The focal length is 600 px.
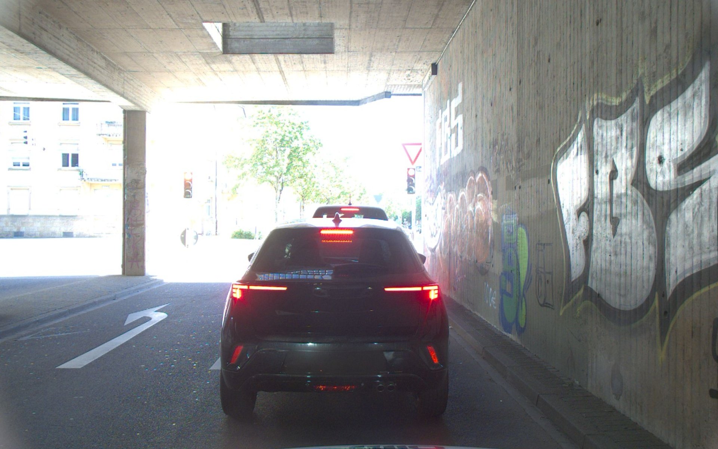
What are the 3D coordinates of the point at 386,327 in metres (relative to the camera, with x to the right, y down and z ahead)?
(0.15, 0.72, 4.29)

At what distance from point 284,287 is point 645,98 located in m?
2.96

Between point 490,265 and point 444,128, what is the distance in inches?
181

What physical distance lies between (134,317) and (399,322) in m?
6.40

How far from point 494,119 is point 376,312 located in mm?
5114

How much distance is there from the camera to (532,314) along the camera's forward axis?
23.2ft

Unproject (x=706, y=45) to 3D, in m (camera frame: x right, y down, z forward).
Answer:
(2.09, -1.02, 3.70)

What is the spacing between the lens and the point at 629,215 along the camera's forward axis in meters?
4.65

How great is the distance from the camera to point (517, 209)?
7.52m

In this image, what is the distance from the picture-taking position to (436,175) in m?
13.8

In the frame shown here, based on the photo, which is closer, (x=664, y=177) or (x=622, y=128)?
(x=664, y=177)

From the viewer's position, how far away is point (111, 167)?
4711cm

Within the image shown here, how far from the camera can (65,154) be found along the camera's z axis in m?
47.1

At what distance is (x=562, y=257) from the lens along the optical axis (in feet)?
19.9

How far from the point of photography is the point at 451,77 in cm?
1206

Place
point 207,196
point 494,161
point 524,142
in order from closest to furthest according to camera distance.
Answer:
point 524,142, point 494,161, point 207,196

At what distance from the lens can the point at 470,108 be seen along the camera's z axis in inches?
405

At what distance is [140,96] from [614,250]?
12.8m

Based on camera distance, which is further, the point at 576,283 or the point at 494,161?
the point at 494,161

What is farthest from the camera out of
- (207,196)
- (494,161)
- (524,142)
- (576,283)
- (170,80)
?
(207,196)

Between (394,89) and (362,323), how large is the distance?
12591mm

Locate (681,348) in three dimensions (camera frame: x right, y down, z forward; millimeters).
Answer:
(2067, 792, 3941)

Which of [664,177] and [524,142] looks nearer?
[664,177]
